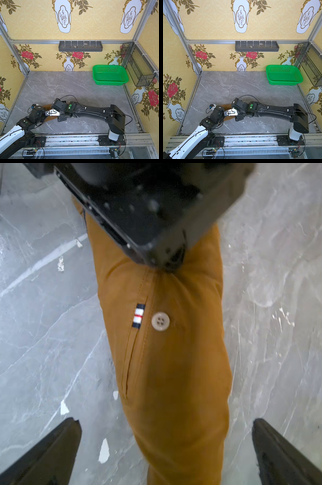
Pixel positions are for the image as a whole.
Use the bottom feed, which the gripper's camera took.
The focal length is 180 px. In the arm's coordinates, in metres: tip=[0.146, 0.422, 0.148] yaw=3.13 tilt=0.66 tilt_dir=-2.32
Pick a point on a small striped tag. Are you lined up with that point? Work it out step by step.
Small striped tag: at (139, 315)
Going straight down, the gripper lands at: (109, 370)
Gap right in the image ≈ 0.002 m
Gap up in the image ≈ 0.057 m
Image right, in the arm's axes = (cos(yaw), sin(yaw)) = (cos(3.13), sin(3.13)) = (-1.000, 0.012)
Image up, in the arm's axes = (-sin(yaw), cos(yaw)) = (-0.012, -1.000)
Move = gap right × image right + gap up × image up = 0.002 × (-1.000, 0.012) + 0.057 × (-0.012, -1.000) = (-0.003, -0.057) m
Goal = tip + move = (0.146, 0.422) + (-0.003, -0.057) = (0.143, 0.365) m
Distance to move = √((-0.003)² + (-0.057)²) = 0.057 m
Lined up (within 0.02 m)? 0.057 ≥ 0.02, so no
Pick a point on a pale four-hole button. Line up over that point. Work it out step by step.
Pale four-hole button: at (161, 322)
Going straight down, the gripper lands at: (109, 370)
Gap right in the image ≈ 0.015 m
Gap up in the image ≈ 0.053 m
Image right, in the arm's axes = (cos(yaw), sin(yaw)) = (cos(3.13), sin(3.13)) = (-1.000, 0.012)
Image up, in the arm's axes = (-sin(yaw), cos(yaw)) = (-0.012, -1.000)
Move = gap right × image right + gap up × image up = 0.015 × (-1.000, 0.012) + 0.053 × (-0.012, -1.000) = (-0.016, -0.053) m
Goal = tip + move = (0.146, 0.422) + (-0.016, -0.053) = (0.130, 0.369) m
Distance to move = √((-0.016)² + (-0.053)²) = 0.055 m
Already lined up (within 0.02 m)? 0.055 ≥ 0.02, so no
